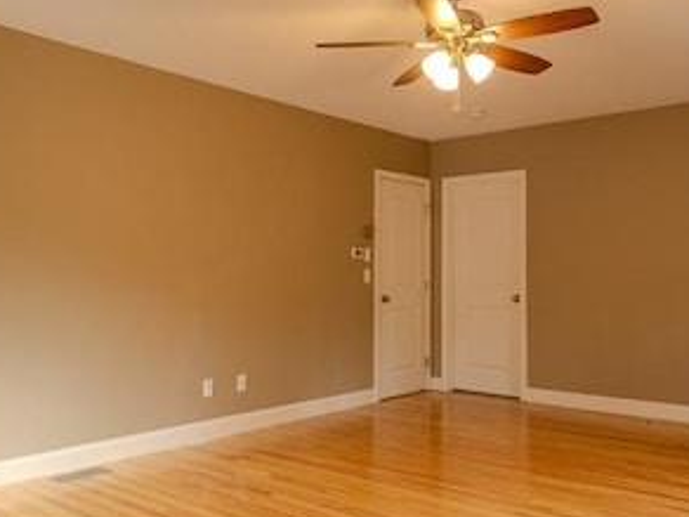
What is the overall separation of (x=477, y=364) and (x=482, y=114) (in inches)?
92.0

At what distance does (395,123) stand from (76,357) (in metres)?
3.35

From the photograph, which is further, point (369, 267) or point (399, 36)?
point (369, 267)

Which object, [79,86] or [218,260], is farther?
[218,260]

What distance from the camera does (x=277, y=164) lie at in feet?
17.9

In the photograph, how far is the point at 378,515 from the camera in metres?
3.38

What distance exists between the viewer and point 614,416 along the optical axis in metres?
5.69

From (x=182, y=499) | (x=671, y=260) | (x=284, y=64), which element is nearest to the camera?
(x=182, y=499)

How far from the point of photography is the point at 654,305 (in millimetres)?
5638

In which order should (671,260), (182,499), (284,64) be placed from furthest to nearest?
(671,260)
(284,64)
(182,499)

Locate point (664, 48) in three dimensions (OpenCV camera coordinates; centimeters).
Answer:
(186, -123, 416)

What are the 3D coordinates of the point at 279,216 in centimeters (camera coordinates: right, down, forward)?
(-50, -33, 549)

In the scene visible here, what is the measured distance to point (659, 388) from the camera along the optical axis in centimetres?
559

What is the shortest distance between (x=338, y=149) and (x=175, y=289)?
6.52ft

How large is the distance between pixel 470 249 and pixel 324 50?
3074 mm

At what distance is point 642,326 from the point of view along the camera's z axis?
224 inches

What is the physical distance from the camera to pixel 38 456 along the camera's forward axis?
3.98 metres

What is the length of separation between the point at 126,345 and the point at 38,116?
1.45 m

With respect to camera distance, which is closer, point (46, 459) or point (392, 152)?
point (46, 459)

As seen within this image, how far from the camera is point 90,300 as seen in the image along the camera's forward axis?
4261 mm

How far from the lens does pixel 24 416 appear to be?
12.9 ft

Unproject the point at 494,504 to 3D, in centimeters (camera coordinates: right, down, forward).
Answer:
(74, 122, 355)

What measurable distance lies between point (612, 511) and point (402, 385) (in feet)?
10.7
